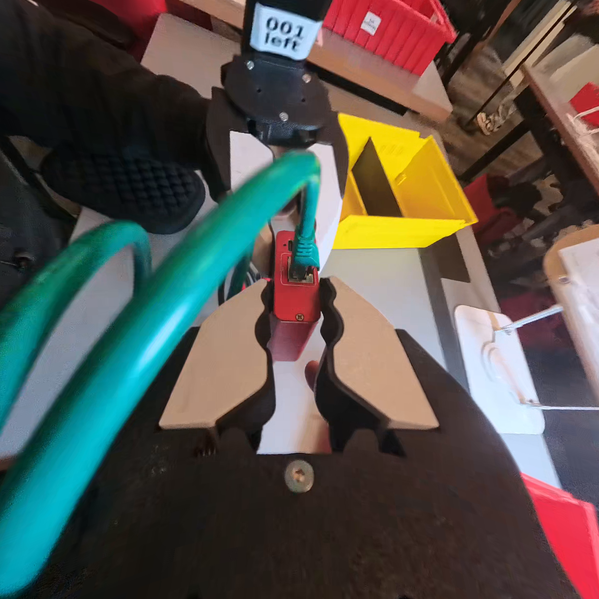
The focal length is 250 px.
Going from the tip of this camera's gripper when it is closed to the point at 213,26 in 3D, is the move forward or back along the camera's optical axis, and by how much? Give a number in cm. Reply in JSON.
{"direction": "forward", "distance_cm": 43.7}

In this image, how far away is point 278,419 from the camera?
0.31m

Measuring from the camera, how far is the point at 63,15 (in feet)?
1.61

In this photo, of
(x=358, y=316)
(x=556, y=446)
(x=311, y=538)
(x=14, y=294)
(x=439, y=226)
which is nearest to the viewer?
(x=311, y=538)

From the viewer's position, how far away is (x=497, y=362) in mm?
469

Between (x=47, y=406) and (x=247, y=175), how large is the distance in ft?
0.94

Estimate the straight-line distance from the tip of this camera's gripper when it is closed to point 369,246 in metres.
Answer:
0.35

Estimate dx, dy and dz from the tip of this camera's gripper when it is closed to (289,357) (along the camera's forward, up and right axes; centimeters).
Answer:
(2.1, -4.7, -0.6)

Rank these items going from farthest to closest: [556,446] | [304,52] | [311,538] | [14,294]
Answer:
1. [556,446]
2. [14,294]
3. [304,52]
4. [311,538]

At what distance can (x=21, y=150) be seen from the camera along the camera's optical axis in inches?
13.12

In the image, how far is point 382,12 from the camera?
0.60 meters

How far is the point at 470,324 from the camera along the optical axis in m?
0.49

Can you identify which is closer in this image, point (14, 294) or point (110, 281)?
point (14, 294)

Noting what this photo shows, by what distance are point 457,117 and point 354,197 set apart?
3266 millimetres

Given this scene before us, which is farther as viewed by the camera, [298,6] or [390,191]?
[390,191]

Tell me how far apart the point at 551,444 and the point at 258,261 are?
204.3cm

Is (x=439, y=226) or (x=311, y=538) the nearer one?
(x=311, y=538)

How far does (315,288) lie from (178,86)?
280 millimetres

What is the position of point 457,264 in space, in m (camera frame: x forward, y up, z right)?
(0.554, 0.077, 0.348)

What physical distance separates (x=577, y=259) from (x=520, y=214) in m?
1.93

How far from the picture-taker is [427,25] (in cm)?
62.2

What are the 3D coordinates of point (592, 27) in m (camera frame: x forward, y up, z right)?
(2.112, 2.285, 2.463)

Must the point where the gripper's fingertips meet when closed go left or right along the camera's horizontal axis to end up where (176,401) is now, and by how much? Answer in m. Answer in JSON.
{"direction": "left", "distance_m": 0.033}

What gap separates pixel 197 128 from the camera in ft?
0.84

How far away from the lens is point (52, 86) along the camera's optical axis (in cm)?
25.6

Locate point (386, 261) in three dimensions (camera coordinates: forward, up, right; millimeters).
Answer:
(478, 72, 165)
